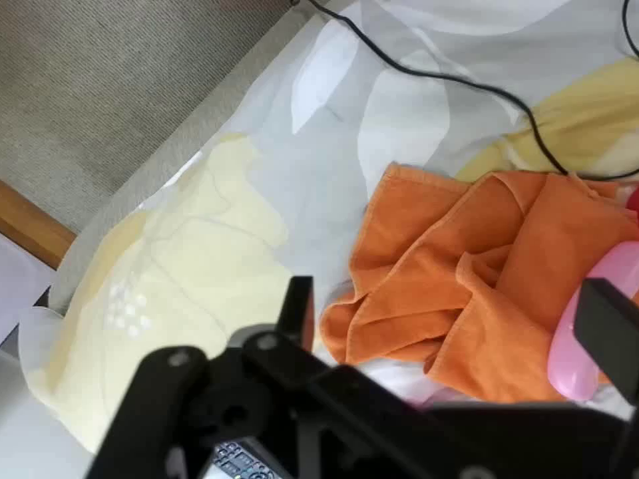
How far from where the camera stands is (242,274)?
1.803ft

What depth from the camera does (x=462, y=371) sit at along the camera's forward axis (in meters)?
0.600

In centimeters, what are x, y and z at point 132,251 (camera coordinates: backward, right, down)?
(-59.1, -22.0, 1.4)

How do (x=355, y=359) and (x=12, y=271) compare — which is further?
(x=12, y=271)

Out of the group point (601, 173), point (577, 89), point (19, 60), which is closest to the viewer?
point (577, 89)

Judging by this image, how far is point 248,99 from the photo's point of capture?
1.745 ft

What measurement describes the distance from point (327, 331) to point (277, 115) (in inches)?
9.93

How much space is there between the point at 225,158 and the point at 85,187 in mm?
802

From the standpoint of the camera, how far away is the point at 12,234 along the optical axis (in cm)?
124.0

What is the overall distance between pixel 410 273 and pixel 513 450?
475 mm

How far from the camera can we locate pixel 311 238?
21.09 inches

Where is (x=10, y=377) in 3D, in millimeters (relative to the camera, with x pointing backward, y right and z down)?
(-1141, -688, 309)

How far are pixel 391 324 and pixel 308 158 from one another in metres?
0.227

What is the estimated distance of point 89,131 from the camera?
3.696 feet

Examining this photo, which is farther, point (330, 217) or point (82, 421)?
point (82, 421)

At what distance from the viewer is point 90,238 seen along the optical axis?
2.741 feet

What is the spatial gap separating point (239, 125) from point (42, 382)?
41.4 centimetres

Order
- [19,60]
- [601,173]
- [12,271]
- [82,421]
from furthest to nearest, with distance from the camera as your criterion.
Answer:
[12,271], [19,60], [82,421], [601,173]

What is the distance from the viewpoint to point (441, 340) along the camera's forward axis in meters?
0.604

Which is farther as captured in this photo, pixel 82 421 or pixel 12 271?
pixel 12 271

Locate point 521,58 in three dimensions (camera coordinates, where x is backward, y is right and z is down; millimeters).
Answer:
(-471, 200, -179)

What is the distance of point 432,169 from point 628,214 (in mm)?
224

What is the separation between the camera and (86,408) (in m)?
0.605
